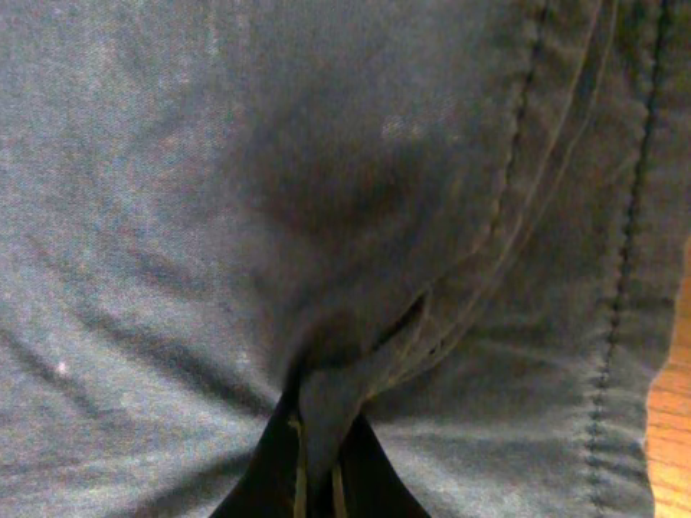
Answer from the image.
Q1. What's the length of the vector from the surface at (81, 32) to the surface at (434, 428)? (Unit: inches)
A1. 3.9 inches

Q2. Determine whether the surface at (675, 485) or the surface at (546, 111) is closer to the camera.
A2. The surface at (546, 111)

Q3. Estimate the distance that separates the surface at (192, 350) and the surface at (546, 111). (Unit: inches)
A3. 3.1 inches

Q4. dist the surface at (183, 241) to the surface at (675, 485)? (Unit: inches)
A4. 4.5 inches

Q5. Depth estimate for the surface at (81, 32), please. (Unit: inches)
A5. 3.0 inches

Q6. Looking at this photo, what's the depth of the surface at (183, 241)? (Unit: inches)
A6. 3.5 inches

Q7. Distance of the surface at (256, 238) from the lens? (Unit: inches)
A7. 3.5 inches

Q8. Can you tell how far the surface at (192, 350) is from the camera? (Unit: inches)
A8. 3.7 inches

